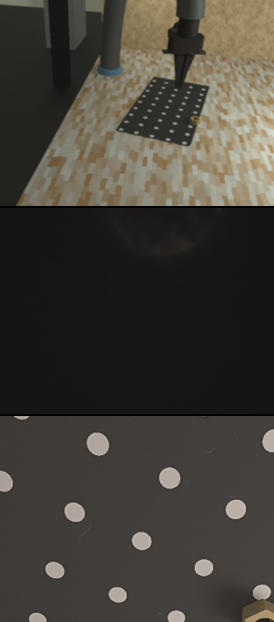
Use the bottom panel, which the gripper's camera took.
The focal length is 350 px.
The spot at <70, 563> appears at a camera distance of 23 centimetres.
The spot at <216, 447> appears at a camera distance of 20 centimetres.
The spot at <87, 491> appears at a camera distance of 22 centimetres.
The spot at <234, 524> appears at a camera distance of 21 centimetres.
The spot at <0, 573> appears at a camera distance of 24 centimetres.
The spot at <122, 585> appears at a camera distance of 23 centimetres.
